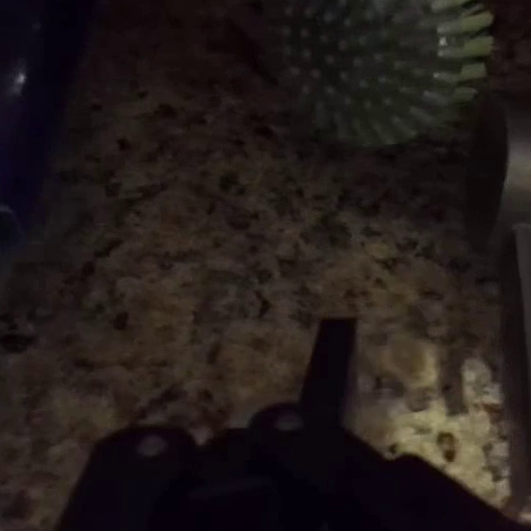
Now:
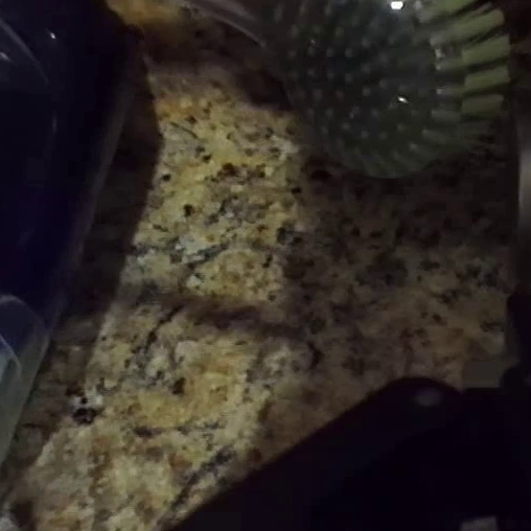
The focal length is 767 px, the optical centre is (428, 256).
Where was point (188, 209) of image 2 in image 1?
[123, 143]
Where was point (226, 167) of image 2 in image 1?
[163, 108]
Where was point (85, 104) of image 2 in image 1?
[68, 18]
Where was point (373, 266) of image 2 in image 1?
[318, 226]
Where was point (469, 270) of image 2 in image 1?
[408, 241]
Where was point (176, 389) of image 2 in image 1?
[118, 324]
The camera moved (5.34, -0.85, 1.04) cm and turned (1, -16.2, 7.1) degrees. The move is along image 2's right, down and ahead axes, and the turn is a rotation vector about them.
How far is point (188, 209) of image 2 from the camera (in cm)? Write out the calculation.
In image 1: (123, 143)
Lens distortion: small
With the camera's turn undone = (123, 143) rotated by (-1, 16.2, -7.1) degrees = (344, 187)
Shift in x = 344 − 188 = 156 px
Pixels from centre = 344 − 428 = -84 px
Depth = (focal length × move right − pixels from centre × move ahead) ÷ shift = (767 × 5.34 − (-84) × 1.04) ÷ 156 = (4095.78 − (-87.36)) ÷ 156 = 4183.14 ÷ 156 = 26.8 cm
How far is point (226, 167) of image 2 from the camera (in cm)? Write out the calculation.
In image 1: (163, 108)
Lens distortion: small
With the camera's turn undone = (163, 108) rotated by (-1, 16.2, -7.1) degrees = (375, 149)
Shift in x = 375 − 226 = 149 px
Pixels from centre = 375 − 428 = -53 px
Depth = (focal length × move right − pixels from centre × move ahead) ÷ shift = (767 × 5.34 − (-53) × 1.04) ÷ 149 = (4095.78 − (-55.12)) ÷ 149 = 4150.9 ÷ 149 = 27.9 cm
